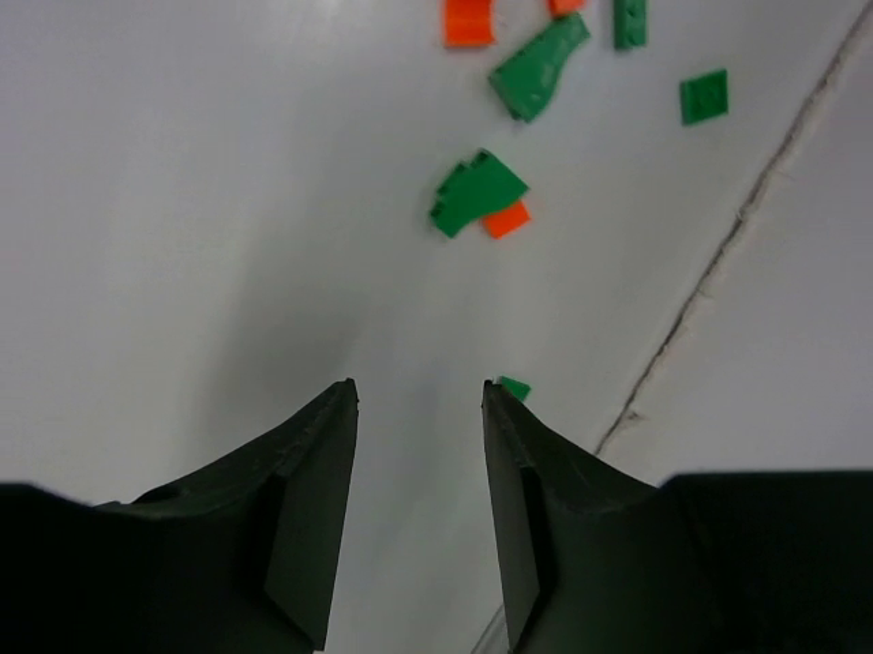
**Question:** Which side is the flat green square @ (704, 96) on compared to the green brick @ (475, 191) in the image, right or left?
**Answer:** Right.

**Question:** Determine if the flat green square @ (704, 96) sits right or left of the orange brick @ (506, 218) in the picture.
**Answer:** Right.

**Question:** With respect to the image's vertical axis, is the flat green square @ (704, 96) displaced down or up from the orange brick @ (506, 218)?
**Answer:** Up.

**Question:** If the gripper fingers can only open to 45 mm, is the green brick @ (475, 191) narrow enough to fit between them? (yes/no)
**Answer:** Yes.

